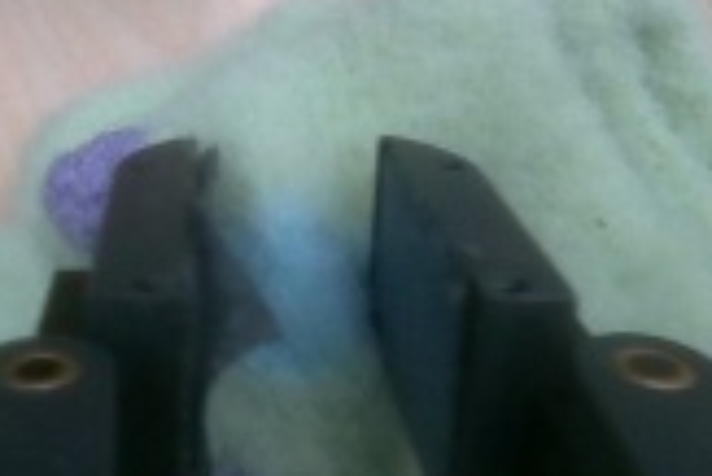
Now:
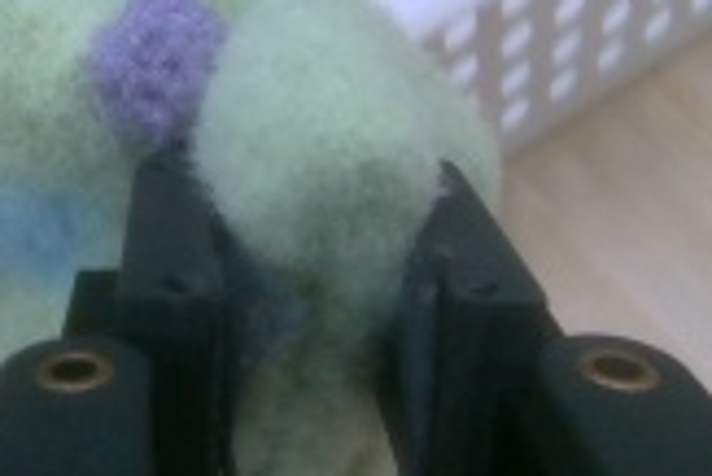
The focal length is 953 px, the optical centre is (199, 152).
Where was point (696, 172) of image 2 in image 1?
out of view
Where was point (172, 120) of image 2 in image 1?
moved
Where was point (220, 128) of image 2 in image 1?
moved
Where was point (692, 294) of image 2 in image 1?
out of view
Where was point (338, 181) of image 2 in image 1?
moved
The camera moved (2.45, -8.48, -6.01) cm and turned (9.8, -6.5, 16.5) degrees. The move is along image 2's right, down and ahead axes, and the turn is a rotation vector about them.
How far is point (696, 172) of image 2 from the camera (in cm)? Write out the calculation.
In image 1: out of view, so can't triangulate
Estimated depth ~ 24.4 cm
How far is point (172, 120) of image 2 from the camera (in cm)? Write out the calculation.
In image 1: it moved, so can't triangulate
Estimated depth ~ 8.5 cm
